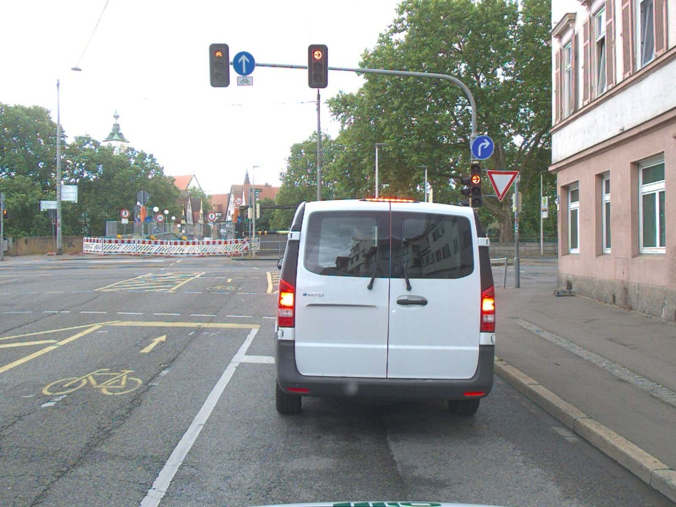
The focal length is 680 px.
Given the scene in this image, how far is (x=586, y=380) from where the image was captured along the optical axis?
7.47 m

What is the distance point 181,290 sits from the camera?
18.5 metres

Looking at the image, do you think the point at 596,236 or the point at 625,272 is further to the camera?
the point at 596,236

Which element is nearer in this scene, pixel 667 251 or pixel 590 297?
pixel 667 251

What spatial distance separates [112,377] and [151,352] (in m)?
1.74

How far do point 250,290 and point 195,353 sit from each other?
9624 mm

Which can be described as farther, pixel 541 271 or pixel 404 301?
pixel 541 271

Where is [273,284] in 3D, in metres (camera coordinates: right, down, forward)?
(-1.98, 0.91, 20.89)

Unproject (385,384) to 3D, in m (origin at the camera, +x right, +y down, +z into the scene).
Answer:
(0.37, 0.97, 5.31)

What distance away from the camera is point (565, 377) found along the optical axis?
298 inches

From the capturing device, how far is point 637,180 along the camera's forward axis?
13915mm

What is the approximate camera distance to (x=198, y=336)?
1070 cm

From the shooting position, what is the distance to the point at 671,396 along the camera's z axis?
272 inches

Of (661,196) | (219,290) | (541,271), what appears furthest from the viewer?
(541,271)

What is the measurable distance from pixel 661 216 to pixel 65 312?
1165 centimetres

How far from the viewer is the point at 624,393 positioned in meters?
6.84

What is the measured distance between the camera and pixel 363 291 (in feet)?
17.8

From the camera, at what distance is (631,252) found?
14094 millimetres

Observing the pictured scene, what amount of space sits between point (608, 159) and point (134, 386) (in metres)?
12.0

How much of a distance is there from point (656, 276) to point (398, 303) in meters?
9.28

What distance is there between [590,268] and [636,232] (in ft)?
9.35

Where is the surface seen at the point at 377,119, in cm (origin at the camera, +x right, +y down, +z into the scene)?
(257, -820, 4373)

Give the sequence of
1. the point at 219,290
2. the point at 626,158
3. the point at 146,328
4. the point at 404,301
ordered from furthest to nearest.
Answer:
the point at 219,290
the point at 626,158
the point at 146,328
the point at 404,301
